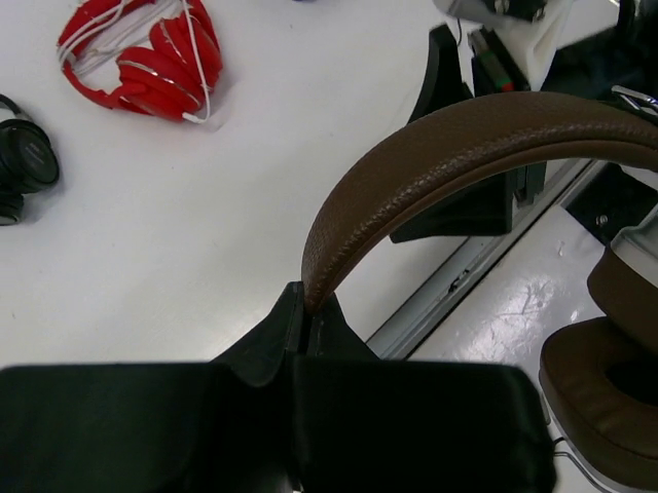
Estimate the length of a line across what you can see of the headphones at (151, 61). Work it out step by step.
True span ≈ 18.7 cm
Edge pixels: (60, 61), (221, 61)
Apparent span = 221 - 60 = 161 px
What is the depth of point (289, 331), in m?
0.099
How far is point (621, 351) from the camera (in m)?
0.164
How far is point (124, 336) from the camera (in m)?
0.409
